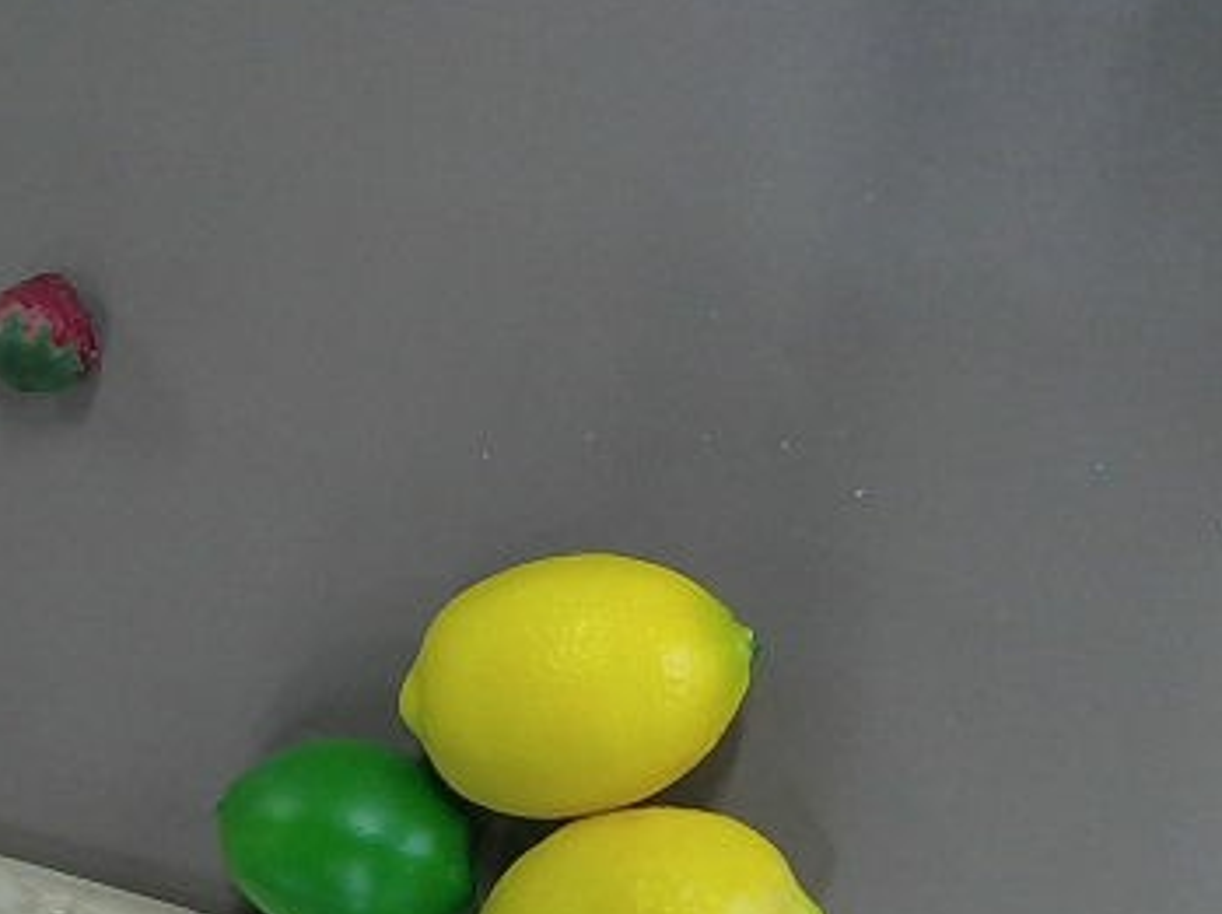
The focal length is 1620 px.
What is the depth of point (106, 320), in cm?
48.4
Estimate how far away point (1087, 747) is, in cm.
43.1
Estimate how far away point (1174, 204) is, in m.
0.438
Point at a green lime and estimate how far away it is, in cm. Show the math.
Pixel: (344, 842)
Endpoints: (222, 845), (467, 845)
Apparent span = 467 - 222 = 245 px
True span: about 6.4 cm
Distance from the camera = focal length * true span / apparent span = 1620 * 6.4 / 245 = 42.3 cm
